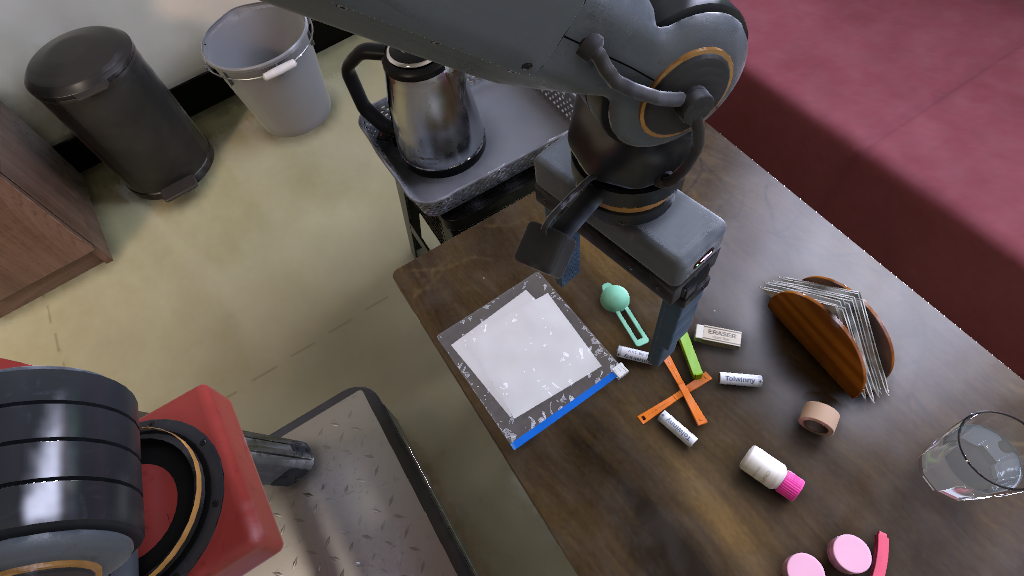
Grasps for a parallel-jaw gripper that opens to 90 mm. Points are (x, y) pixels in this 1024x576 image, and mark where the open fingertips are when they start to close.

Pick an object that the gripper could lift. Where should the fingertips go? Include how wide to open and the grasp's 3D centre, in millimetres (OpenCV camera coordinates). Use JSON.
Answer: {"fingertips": [[812, 444], [827, 402]], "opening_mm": 57, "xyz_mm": [356, 156, 665]}

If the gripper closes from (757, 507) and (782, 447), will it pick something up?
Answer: Yes

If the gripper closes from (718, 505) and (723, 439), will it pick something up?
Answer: No

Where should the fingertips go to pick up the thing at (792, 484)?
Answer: [[756, 494], [779, 457]]

